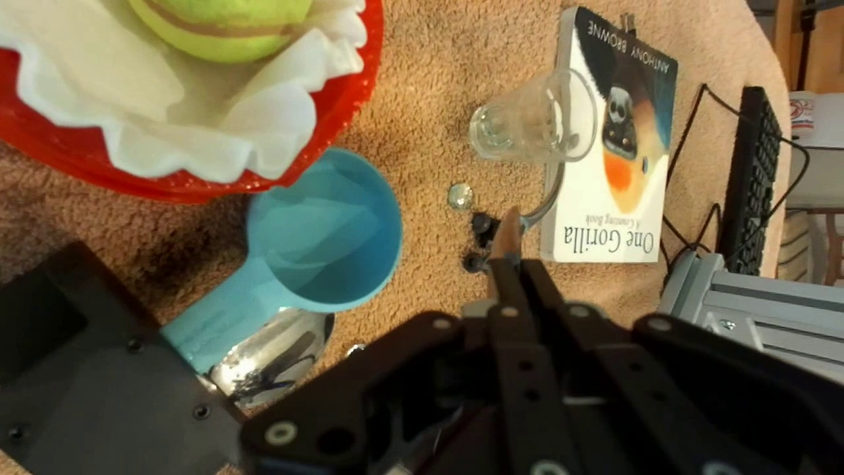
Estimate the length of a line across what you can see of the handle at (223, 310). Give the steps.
Actual size: about 2.1 cm
Edges: (209, 293), (246, 338)
Apparent size = sqrt((246 - 209)^2 + (338 - 293)^2) = 58 px
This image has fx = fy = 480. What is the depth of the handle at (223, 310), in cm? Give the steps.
Distance from the camera = focal length * actual size / apparent size = 480 * 2.1 / 58 = 17.4 cm
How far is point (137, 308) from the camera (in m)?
0.164
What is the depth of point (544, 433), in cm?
7.6
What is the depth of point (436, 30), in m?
0.274
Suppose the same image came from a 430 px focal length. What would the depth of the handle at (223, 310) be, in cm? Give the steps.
Distance from the camera = focal length * actual size / apparent size = 430 * 2.1 / 58 = 15.6 cm
